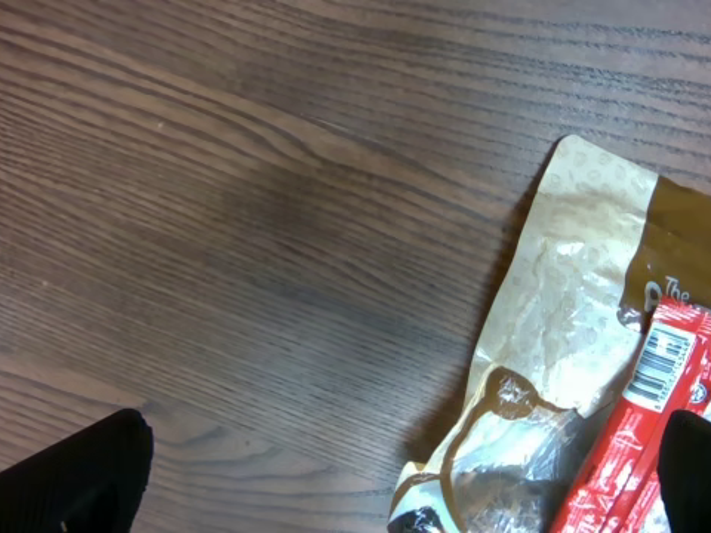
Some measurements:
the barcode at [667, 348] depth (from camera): 177mm
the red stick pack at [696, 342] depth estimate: 175mm
